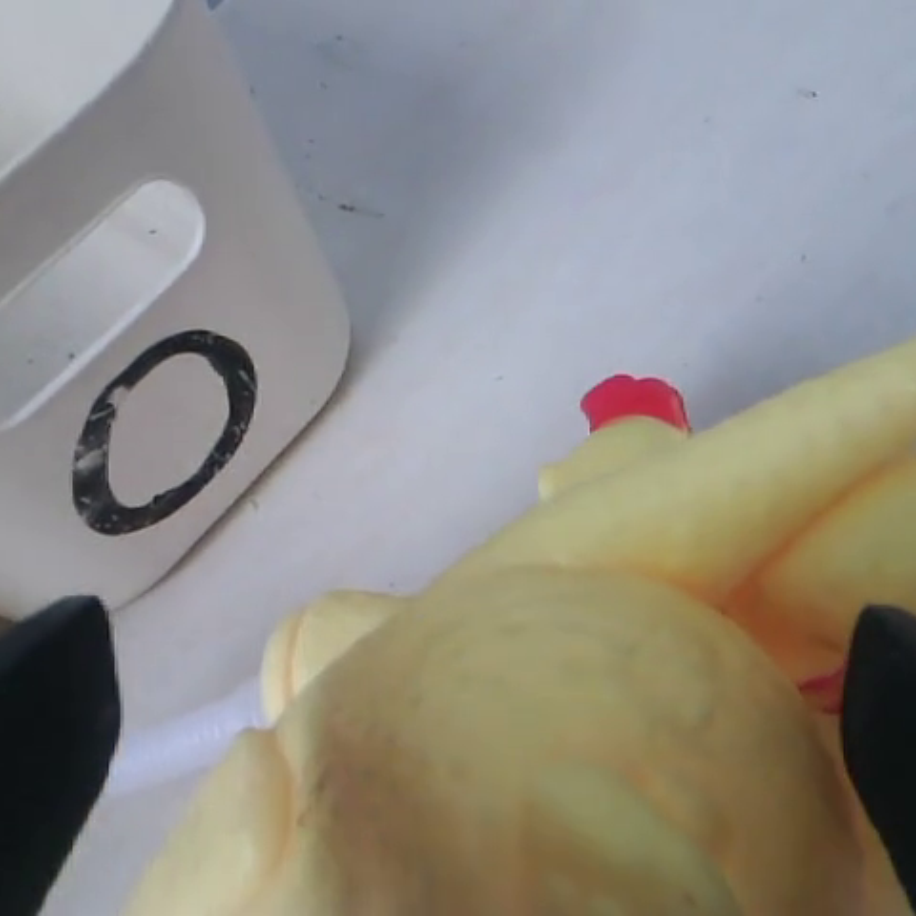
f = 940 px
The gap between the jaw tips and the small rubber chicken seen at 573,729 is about 22 mm.
